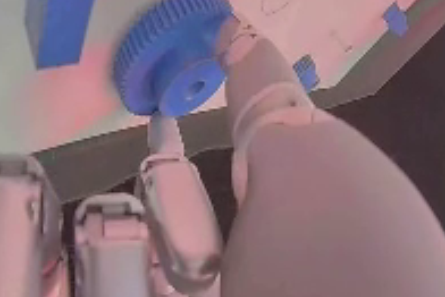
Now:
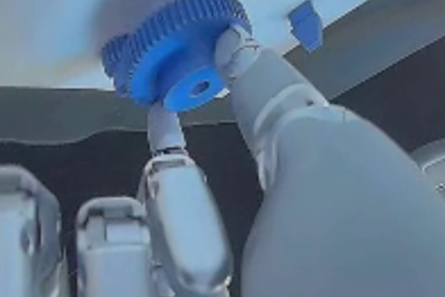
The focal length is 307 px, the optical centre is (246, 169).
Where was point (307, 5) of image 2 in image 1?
[393, 5]
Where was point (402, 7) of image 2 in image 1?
out of view
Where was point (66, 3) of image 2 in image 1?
[286, 43]
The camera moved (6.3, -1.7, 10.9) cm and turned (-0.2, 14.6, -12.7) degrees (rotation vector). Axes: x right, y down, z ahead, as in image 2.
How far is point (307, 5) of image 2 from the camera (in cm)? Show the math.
In image 1: (393, 5)
Lens distortion: too large to triangulate
Depth: about 19.6 cm
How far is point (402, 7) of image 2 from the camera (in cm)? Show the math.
In image 1: out of view, so can't triangulate
Depth: about 28.3 cm
